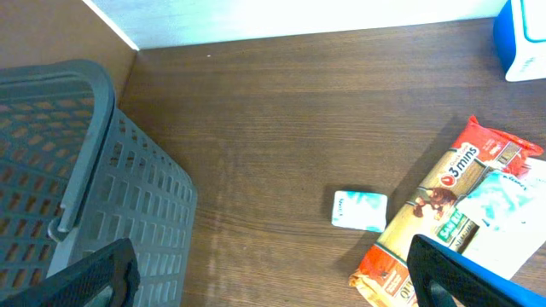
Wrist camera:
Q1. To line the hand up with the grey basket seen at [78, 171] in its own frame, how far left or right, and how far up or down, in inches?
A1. It's 6.5 inches to the left and 1.7 inches down.

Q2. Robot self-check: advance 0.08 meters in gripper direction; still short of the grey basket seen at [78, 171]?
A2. Yep.

